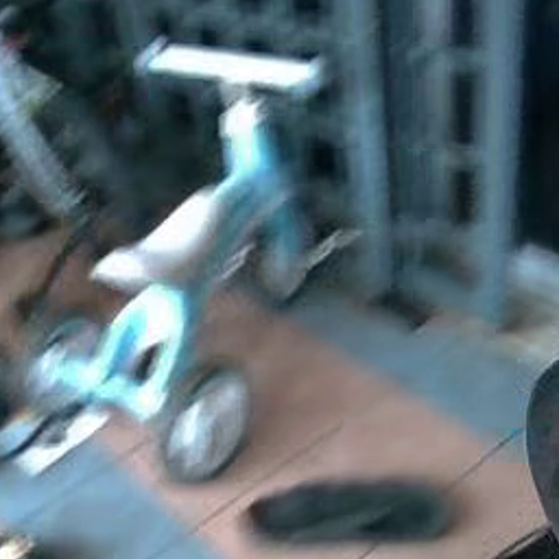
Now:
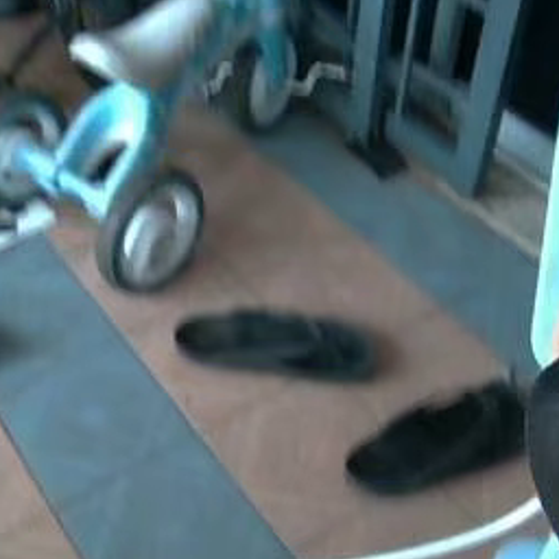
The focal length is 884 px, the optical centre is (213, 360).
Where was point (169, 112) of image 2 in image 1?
[200, 304]
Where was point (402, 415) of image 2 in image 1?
out of view
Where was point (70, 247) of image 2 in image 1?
[124, 450]
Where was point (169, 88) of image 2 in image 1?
[197, 282]
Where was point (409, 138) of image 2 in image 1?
[429, 287]
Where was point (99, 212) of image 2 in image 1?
[148, 412]
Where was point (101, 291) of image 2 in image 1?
[162, 488]
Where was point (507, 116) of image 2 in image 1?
[521, 250]
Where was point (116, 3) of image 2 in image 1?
[130, 210]
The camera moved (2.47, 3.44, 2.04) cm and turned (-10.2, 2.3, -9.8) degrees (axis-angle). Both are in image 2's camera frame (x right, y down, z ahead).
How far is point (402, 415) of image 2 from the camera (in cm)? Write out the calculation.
In image 1: out of view, so can't triangulate
Depth ≈ 101.3 cm
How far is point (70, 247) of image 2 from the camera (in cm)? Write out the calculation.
In image 1: (124, 450)
Lens distortion: small
Without the rotation = (124, 450) rotated by (10.2, -2.3, 9.8) degrees = (88, 273)
Parallax in y = 273 − 247 = 26 px
Pixels from centre = 273 − 360 = -87 px
Depth = (focal length × move down − pixels from centre × move ahead) ÷ parallax = (884 × 3.44 − (-87) × 2.04) ÷ 26 = (3040.96 − (-177.48)) ÷ 26 = 3218.44 ÷ 26 = 123.8 cm
